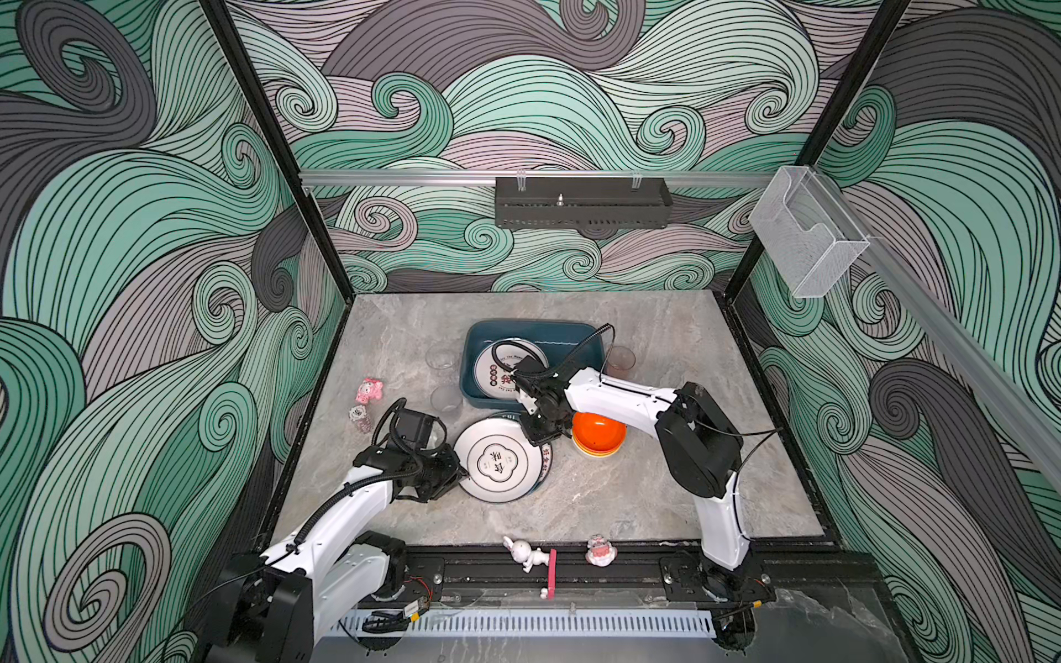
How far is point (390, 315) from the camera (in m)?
1.191
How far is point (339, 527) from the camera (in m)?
0.487
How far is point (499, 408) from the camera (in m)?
0.992
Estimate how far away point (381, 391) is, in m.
0.996
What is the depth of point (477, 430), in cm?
92.0
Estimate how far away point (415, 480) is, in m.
0.695
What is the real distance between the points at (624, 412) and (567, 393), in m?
0.106
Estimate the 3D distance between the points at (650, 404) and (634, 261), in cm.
75.0
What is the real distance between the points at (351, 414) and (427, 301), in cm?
44.2
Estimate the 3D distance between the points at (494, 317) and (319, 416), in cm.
52.7
